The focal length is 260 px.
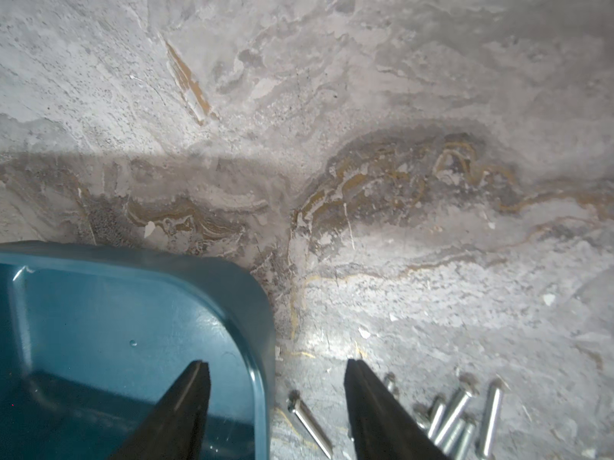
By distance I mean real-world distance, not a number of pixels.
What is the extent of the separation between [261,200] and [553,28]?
0.539 feet

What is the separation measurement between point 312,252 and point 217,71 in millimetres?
121

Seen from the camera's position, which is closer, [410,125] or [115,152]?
[410,125]

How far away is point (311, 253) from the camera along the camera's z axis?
16.3 cm

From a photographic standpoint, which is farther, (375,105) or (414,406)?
(414,406)

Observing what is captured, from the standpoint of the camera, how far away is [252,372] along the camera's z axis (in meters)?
0.106

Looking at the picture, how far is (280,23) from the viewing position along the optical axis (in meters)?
0.146

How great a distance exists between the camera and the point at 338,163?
0.505 feet

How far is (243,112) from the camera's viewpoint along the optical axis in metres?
0.156

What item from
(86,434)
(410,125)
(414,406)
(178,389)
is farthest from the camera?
(86,434)

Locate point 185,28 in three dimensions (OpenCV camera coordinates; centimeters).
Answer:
(-7.7, -11.8, 15.3)

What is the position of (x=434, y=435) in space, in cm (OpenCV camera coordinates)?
(7.7, 11.7, 16.8)

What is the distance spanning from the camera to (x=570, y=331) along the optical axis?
153 mm

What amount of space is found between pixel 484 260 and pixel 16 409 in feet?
1.152

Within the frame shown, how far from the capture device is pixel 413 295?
160 mm

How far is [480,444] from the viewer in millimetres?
166

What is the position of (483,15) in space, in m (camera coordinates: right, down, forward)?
(0.086, -0.099, 0.136)

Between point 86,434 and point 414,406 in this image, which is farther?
point 86,434

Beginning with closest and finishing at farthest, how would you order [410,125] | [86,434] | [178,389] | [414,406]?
1. [178,389]
2. [410,125]
3. [414,406]
4. [86,434]

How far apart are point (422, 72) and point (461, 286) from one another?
0.111m

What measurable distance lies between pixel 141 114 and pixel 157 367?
17.5 centimetres

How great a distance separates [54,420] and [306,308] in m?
0.233

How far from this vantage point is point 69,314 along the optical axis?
7.61 inches
